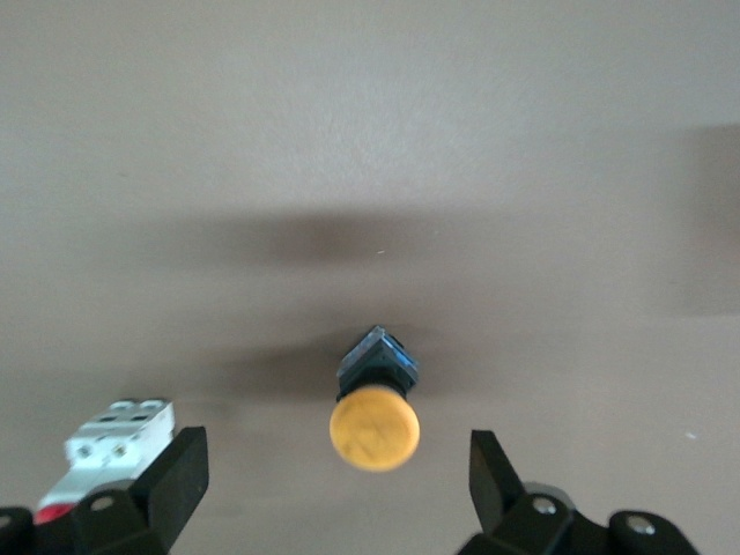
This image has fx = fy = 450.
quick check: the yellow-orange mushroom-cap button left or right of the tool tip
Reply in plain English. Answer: With respect to the fingers, the yellow-orange mushroom-cap button is located on the right.
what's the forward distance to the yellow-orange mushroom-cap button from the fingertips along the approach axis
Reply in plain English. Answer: The forward offset of the yellow-orange mushroom-cap button from the gripper's fingertips along the approach axis is 2.6 centimeters.
